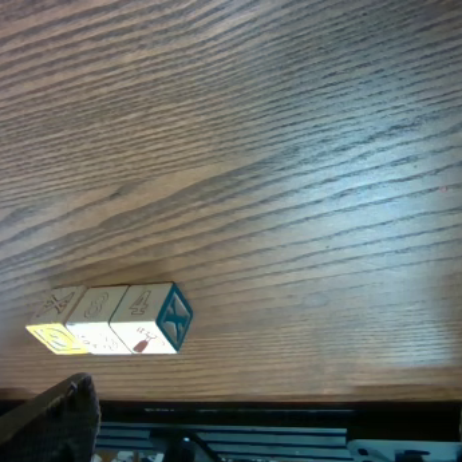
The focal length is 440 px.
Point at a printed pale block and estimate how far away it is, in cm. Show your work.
Location: (44, 327)
Endpoints: (54, 290), (57, 353)
Span in the image = √((57 − 54)² + (353 − 290)²) = 63 px
Actual span ≈ 4.0 cm
Depth = focal length × actual span / span in the image = 440 × 4.0 / 63 = 27.9 cm
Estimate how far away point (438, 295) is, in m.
0.219
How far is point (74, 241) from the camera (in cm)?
24.6
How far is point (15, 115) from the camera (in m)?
0.193
